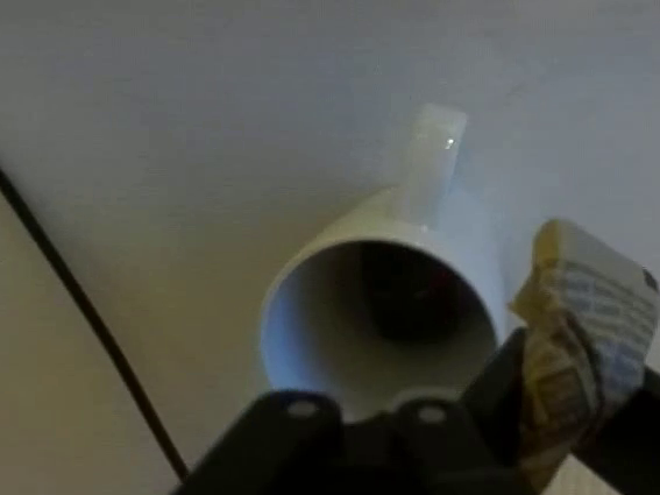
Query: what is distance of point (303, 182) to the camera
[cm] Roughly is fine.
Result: It's 38 cm away.
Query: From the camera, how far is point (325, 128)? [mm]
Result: Roughly 367 mm.
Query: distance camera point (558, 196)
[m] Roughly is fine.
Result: Looks like 0.35 m.
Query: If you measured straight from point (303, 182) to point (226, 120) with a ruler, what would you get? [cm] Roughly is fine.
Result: 4 cm
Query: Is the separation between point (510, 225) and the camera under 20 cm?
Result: no
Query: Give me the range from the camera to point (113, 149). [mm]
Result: Looks like 397 mm.
